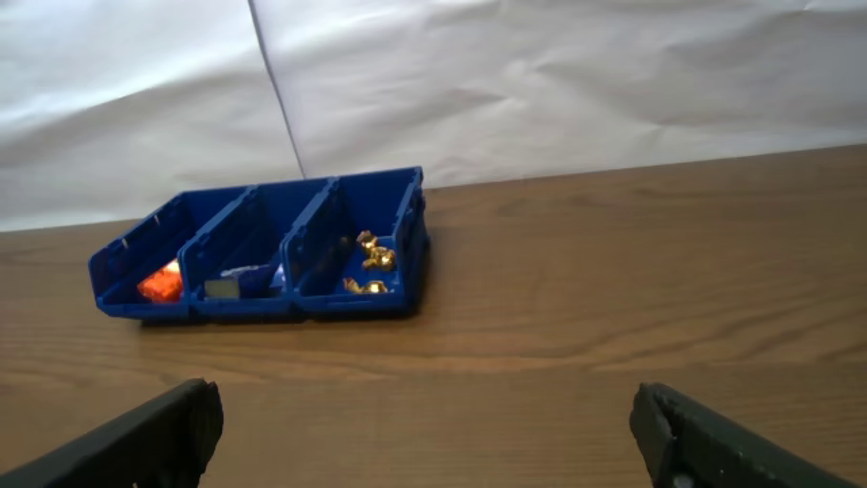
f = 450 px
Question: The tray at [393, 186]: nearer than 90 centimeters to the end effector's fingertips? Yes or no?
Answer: yes

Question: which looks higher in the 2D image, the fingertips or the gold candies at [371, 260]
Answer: the gold candies at [371, 260]

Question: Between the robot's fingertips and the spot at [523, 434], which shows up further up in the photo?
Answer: the robot's fingertips

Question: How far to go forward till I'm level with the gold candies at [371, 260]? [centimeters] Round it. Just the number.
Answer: 32

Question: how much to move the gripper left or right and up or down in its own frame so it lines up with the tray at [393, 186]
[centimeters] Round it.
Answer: left: 5, down: 10

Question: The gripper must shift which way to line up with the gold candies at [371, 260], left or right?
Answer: left

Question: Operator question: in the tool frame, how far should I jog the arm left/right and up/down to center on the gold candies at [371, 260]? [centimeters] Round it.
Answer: left: 7, down: 16

